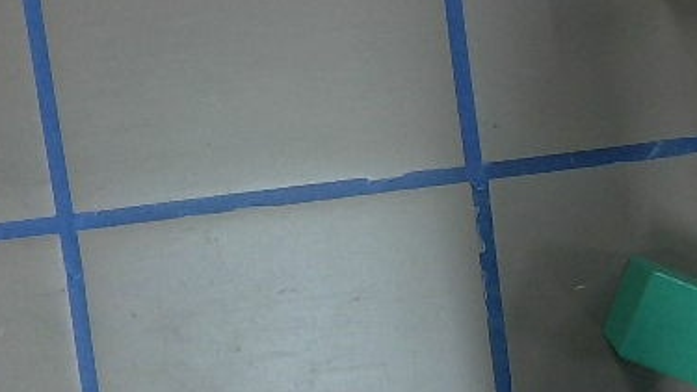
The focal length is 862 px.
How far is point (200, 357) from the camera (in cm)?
50.5
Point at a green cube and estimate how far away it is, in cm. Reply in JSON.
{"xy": [669, 324], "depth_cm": 45.2}
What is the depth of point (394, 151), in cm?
49.9
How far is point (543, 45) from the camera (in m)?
0.496
